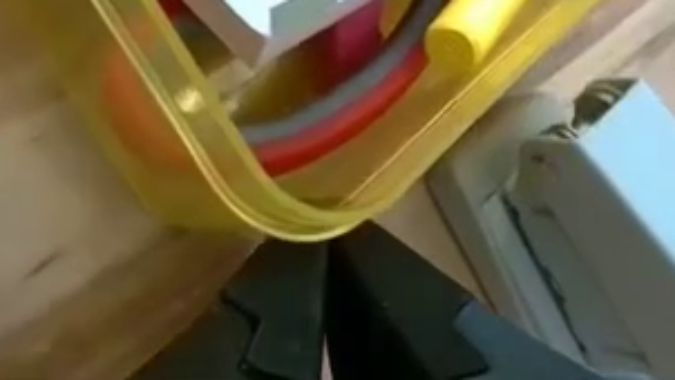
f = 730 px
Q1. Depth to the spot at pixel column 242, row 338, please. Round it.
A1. 7 cm

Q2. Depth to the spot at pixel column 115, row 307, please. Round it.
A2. 11 cm

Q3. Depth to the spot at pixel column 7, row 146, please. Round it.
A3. 10 cm

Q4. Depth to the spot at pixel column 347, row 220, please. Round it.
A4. 9 cm

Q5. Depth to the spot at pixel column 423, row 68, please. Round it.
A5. 12 cm

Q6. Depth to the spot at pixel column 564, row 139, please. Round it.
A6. 12 cm

